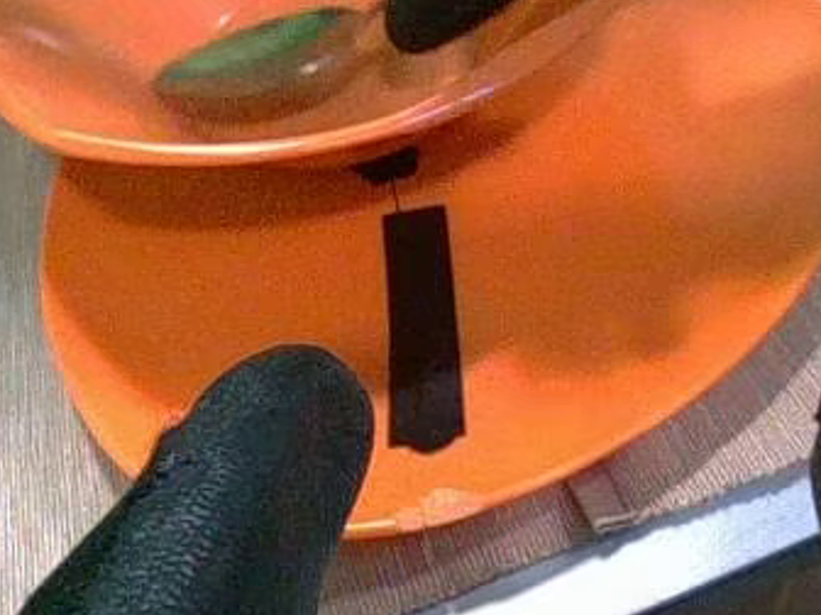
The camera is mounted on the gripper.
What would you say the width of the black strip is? It measures about 1.6 centimetres.
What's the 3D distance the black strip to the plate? Roughly 6.6 centimetres.
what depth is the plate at Approximately 25.0 centimetres.
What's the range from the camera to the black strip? The camera is 24.0 centimetres from the black strip.
